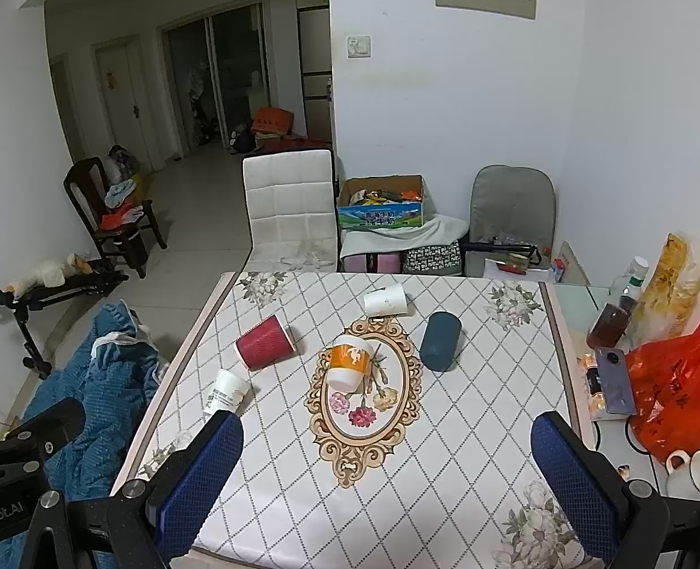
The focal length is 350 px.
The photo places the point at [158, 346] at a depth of 1757 mm.
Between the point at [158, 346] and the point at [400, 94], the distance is 1764 mm.
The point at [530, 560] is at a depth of 357 mm.
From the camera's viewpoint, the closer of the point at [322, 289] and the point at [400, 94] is the point at [322, 289].
